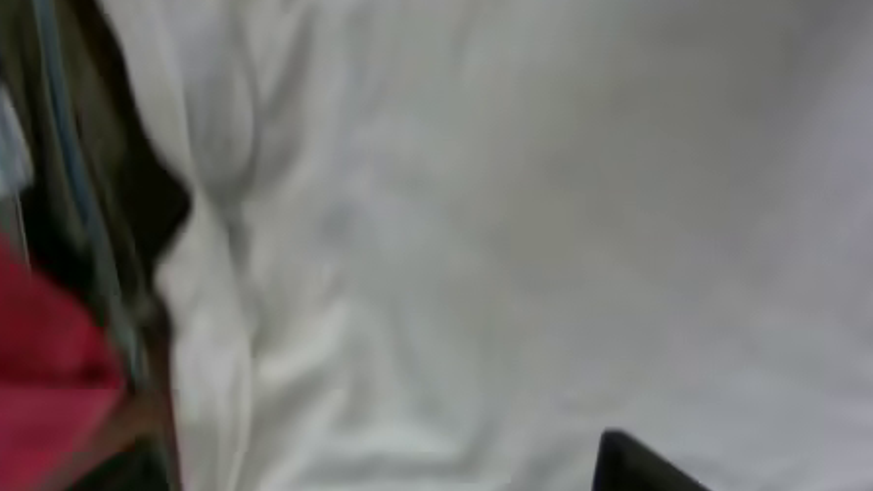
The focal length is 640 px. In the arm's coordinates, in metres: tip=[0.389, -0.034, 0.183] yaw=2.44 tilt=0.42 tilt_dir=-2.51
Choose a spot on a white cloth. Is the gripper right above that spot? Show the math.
White cloth: pixel (605, 190)
Spot straight below the gripper: (339, 295)
Offset right in the image ≈ 0.126 m
Offset up in the image ≈ 0.049 m
Image right, in the arm's axes = (cos(yaw), sin(yaw)) = (cos(2.44), sin(2.44)) = (-0.764, 0.645)
Image up, in the arm's axes = (-sin(yaw), cos(yaw)) = (-0.645, -0.764)
Move = offset right × image right + offset up × image up = 0.126 × (-0.764, 0.645) + 0.049 × (-0.645, -0.764) = (-0.128, 0.044) m
Target = tip + move = (0.389, -0.034) + (-0.128, 0.044) = (0.261, 0.010) m
Distance to move = √((-0.128)² + 0.044²) = 0.135 m
Lined up (within 0.02 m)? 0.135 ≥ 0.02, so no
